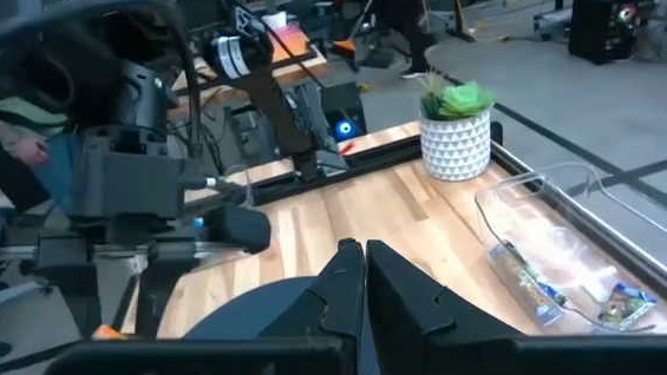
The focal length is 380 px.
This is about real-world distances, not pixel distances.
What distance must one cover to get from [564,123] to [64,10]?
109.82 inches

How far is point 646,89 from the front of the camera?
8.437 feet

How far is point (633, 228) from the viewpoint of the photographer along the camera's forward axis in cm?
160.4

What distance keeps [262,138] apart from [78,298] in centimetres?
280.2

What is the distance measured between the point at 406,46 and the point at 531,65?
5.439 ft

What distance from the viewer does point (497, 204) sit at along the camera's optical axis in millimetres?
659

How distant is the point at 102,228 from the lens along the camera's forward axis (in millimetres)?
225

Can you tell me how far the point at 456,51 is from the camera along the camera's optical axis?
417.4cm

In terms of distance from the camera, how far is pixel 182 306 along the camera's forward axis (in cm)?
62.0

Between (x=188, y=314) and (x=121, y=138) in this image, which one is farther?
(x=188, y=314)

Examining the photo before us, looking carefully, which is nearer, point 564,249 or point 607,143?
point 564,249

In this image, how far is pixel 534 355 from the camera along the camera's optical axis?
0.116 feet

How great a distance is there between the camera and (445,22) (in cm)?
486.3

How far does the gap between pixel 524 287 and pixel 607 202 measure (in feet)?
5.435

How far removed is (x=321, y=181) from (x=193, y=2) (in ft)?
1.617

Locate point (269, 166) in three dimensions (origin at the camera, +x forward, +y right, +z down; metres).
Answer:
(0.956, -0.158, -0.051)

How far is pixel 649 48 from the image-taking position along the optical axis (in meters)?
2.978

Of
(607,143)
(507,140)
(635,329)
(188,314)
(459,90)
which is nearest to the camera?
(635,329)

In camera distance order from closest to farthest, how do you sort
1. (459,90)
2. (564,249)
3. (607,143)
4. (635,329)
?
(635,329) < (564,249) < (459,90) < (607,143)

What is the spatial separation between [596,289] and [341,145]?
2.020 feet

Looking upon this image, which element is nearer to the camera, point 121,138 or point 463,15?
point 121,138

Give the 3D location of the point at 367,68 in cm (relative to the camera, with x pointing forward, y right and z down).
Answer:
(435.1, 38.4, -133.4)

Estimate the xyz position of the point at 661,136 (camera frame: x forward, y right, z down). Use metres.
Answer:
(2.094, 1.804, -0.282)
